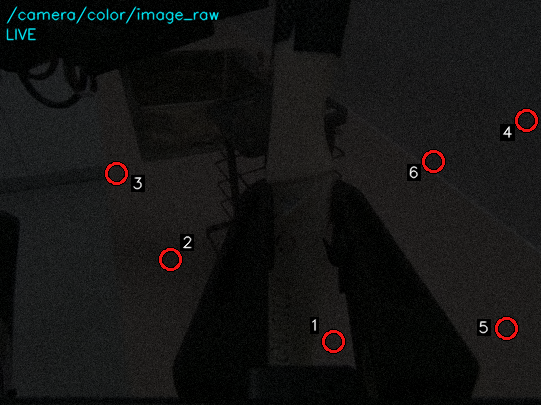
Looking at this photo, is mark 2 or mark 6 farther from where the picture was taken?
Mark 6
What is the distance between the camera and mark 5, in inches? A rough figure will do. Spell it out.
Fifteen inches
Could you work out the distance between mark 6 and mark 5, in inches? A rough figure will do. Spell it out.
Thirteen inches
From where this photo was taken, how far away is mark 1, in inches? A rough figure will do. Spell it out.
Fourteen inches
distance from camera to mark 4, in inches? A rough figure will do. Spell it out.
Twenty-one inches
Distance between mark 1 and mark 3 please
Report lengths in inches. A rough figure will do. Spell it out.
Seventeen inches
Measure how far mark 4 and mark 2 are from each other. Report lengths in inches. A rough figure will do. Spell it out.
Twenty-one inches
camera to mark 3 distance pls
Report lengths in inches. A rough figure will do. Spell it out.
Twenty-three inches
